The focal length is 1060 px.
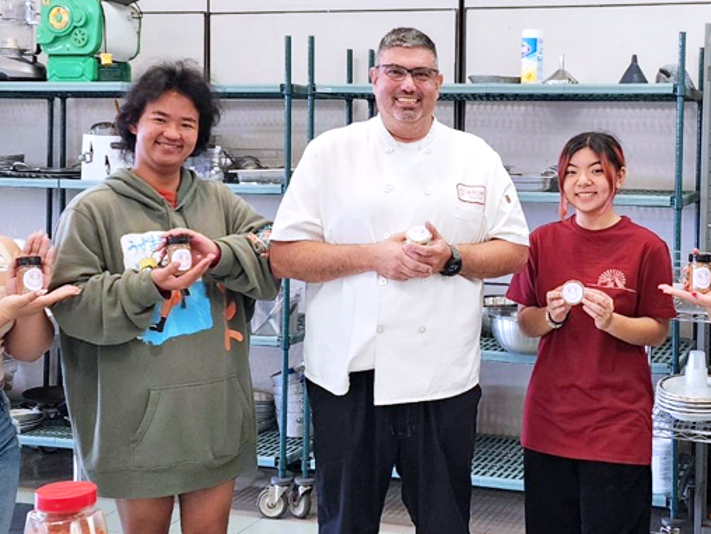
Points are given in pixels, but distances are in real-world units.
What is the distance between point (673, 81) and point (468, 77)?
0.98 m

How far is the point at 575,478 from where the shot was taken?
2925 mm

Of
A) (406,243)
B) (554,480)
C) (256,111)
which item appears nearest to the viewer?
(406,243)

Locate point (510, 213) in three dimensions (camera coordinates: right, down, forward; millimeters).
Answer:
(392, -135, 2692)

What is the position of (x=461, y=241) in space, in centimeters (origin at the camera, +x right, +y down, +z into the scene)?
(26, -6, 264)

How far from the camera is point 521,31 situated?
4775mm

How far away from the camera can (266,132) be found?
516 centimetres

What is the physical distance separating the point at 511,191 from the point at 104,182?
1.02 metres

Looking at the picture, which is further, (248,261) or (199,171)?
(199,171)

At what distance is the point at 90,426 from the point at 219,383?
0.32m

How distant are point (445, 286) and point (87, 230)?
0.87m

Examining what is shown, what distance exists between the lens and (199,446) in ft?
8.28

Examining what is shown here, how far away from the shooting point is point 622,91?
13.6ft

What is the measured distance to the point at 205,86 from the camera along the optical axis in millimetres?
2653

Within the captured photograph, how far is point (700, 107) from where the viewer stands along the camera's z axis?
14.9 ft

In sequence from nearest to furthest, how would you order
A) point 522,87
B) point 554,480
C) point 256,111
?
point 554,480
point 522,87
point 256,111

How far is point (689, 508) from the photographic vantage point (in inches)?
174

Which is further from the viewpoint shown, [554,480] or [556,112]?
[556,112]

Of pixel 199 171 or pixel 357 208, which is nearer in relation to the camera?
pixel 357 208

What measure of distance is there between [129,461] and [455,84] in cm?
239

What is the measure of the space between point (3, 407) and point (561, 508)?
150 cm

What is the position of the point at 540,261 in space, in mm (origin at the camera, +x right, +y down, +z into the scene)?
(524, -16, 3000)

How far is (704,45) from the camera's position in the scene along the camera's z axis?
4.27 m
